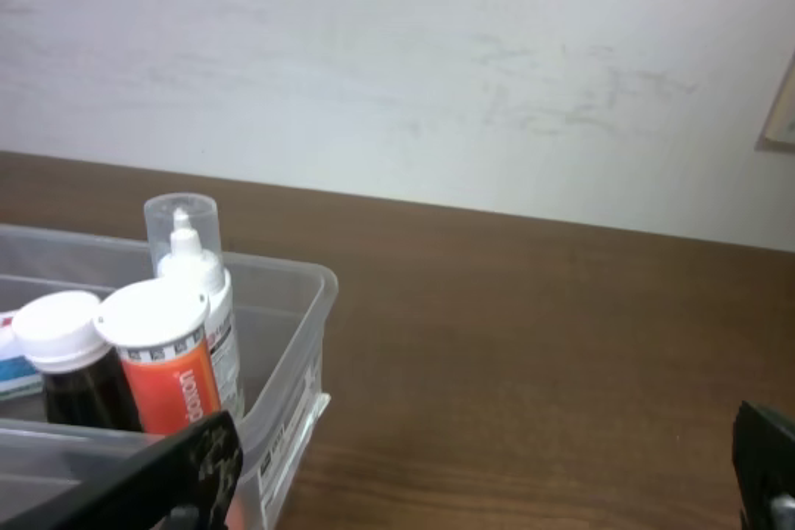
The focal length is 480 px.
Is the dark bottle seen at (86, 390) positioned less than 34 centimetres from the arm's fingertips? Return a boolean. True
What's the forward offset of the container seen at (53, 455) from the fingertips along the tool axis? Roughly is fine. 5 centimetres.
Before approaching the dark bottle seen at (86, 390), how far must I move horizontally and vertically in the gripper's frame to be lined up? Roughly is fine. Go 15 centimetres left and 6 centimetres down.
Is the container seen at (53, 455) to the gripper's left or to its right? From what I can see, left.
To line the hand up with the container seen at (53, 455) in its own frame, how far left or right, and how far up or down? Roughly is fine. Shift 14 centimetres left and 6 centimetres down.
